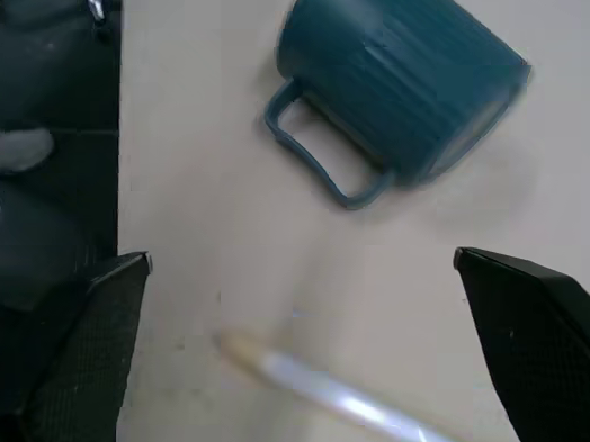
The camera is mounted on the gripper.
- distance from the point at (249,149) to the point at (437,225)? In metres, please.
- My estimate is 0.109 metres.
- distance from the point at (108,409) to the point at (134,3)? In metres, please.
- My estimate is 0.278 metres.
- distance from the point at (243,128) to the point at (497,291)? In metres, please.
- My estimate is 0.187 metres.
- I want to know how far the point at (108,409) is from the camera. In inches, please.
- 2.9 inches.
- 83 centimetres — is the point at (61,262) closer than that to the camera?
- Yes
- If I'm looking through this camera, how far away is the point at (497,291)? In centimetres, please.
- Approximately 8.7 centimetres.
